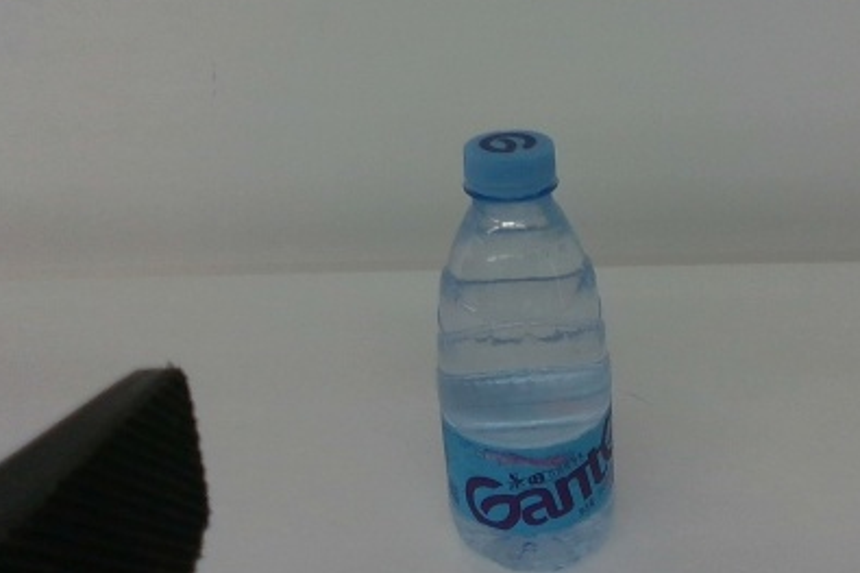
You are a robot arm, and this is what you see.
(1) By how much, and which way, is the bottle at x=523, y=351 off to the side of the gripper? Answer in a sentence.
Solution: To line the gripper up with the bottle at x=523, y=351, it needs to move 10 mm left.
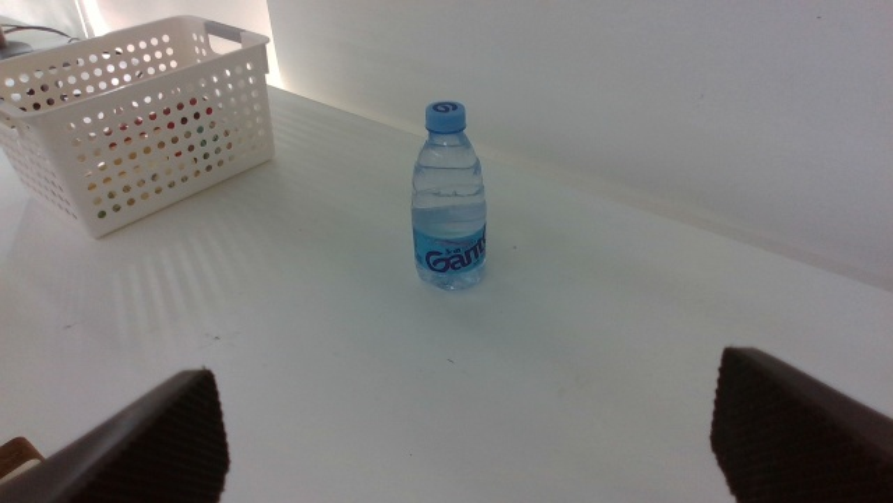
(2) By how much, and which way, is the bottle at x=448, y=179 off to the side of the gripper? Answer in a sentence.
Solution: To line the gripper up with the bottle at x=448, y=179, it needs to move 6 mm left.
